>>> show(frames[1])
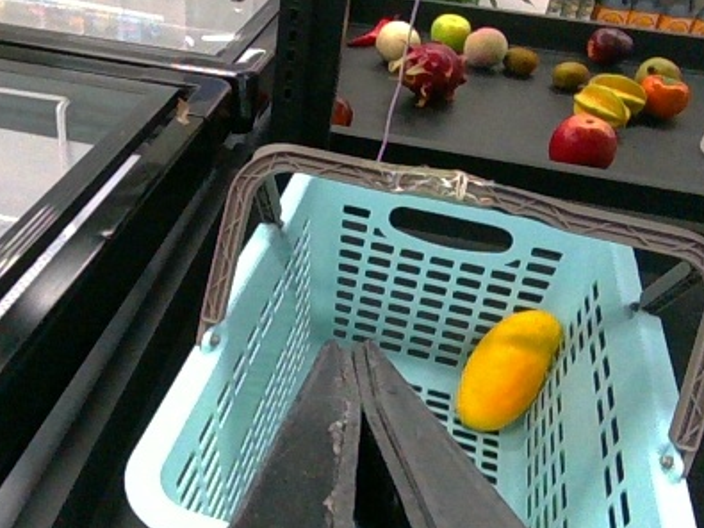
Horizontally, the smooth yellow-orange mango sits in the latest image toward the right.
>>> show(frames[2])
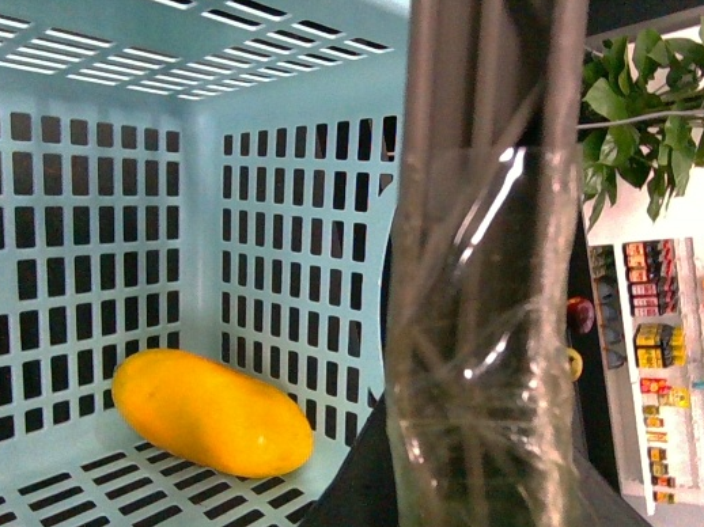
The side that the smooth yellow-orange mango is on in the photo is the left.
